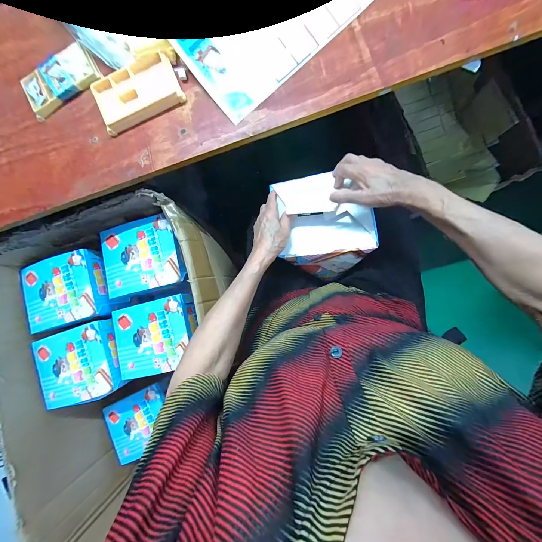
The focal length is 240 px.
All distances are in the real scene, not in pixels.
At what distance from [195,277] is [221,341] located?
148 mm

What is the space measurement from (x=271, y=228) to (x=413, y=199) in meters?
0.197

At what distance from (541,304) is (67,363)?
751 mm

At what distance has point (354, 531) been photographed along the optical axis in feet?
0.450

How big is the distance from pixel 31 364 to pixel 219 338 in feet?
1.624

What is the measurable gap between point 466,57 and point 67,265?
781 mm

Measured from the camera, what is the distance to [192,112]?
15.52 inches

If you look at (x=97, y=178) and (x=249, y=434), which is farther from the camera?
(x=97, y=178)

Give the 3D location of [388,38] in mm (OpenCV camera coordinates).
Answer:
(173, -343, 358)

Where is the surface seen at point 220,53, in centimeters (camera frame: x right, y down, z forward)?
(-7.7, -33.4, 37.3)

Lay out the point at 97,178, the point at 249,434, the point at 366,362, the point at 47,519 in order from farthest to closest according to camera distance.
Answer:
the point at 47,519 → the point at 97,178 → the point at 366,362 → the point at 249,434

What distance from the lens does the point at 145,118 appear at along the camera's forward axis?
15.68 inches

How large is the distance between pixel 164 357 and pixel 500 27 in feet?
2.446

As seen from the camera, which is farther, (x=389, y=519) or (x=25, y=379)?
(x=25, y=379)

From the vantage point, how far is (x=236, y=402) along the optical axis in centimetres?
24.1

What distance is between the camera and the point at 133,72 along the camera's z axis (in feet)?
1.261

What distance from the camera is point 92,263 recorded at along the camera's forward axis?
52.0cm

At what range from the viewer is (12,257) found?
0.509 m

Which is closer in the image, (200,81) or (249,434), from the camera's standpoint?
(249,434)

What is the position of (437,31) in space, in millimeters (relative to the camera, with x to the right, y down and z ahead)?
(240, -346, 350)

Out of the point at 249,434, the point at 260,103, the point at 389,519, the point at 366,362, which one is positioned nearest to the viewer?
the point at 389,519

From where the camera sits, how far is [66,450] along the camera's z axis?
52.2cm

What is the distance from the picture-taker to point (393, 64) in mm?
356
